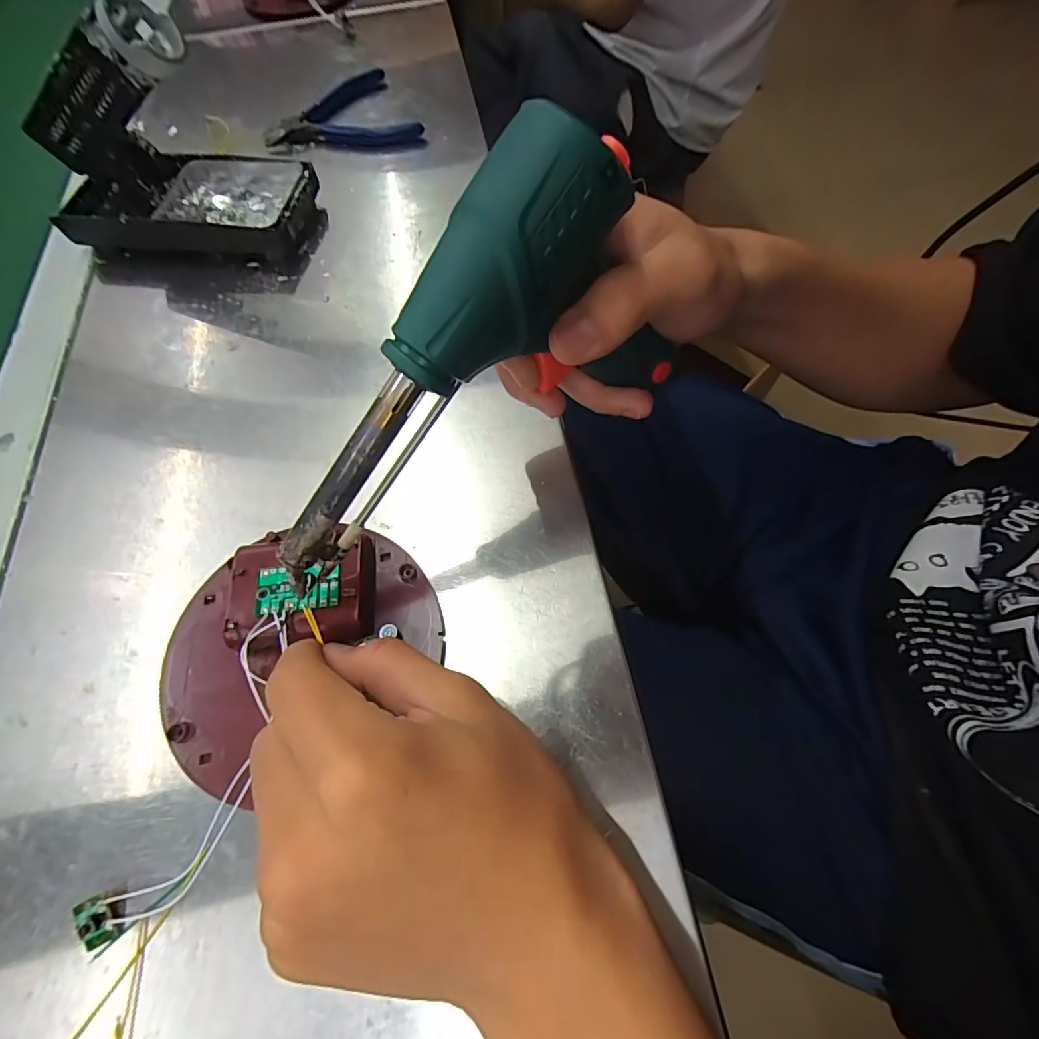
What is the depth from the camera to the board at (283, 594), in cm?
20.9
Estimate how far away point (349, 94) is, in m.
0.395
